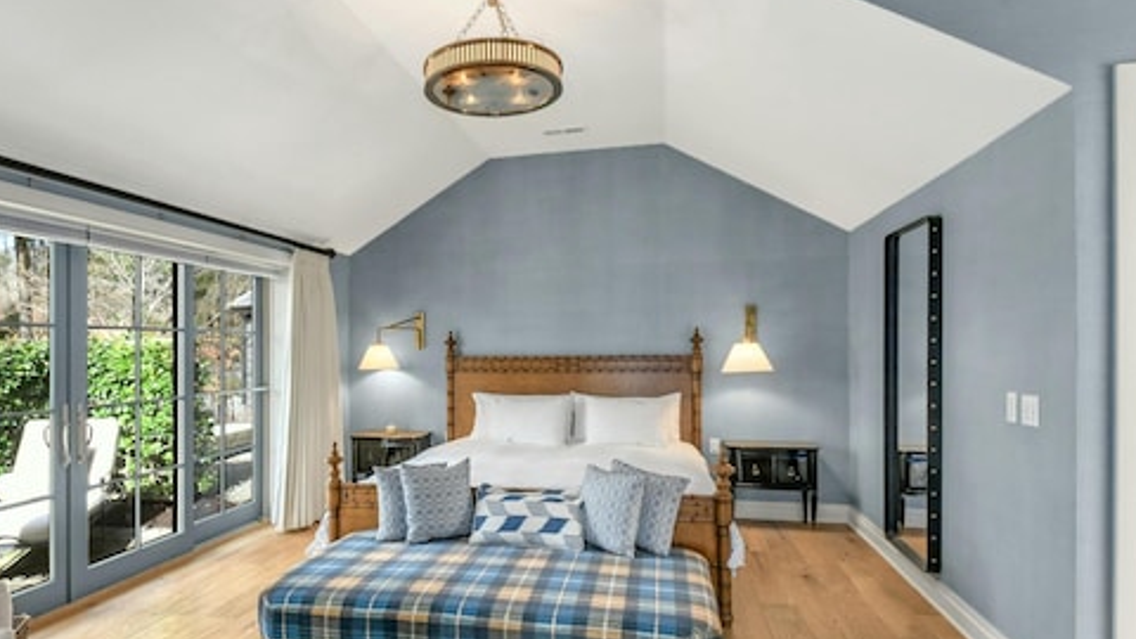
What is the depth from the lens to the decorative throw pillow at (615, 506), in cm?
313.3
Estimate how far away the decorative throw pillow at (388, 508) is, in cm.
334.0
